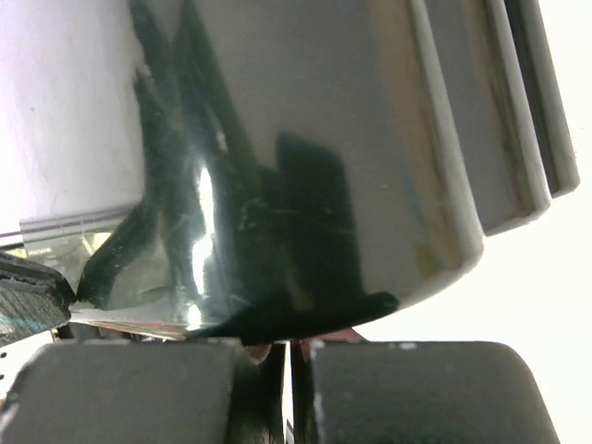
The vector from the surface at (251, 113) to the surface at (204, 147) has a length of 11 mm.
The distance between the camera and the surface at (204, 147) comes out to 66 mm.
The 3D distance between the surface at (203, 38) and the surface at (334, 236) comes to 42 mm.
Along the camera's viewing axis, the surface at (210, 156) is 66 mm out.
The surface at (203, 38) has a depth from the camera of 63 mm.
